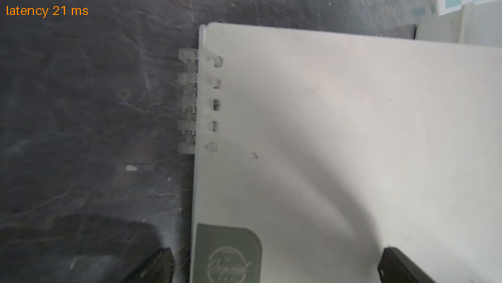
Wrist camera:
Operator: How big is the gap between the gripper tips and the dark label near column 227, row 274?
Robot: 25 mm
